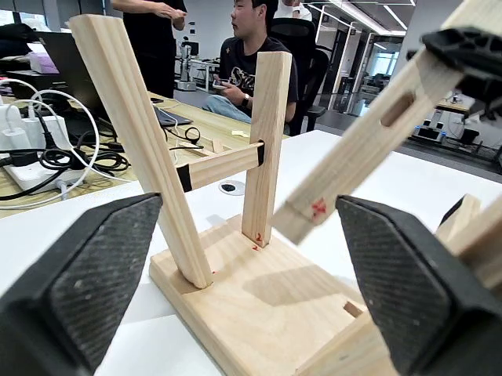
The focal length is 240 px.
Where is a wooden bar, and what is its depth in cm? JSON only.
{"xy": [272, 81], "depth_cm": 21.8}
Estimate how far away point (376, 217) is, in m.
0.071
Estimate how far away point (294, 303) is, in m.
0.225
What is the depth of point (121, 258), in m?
0.069
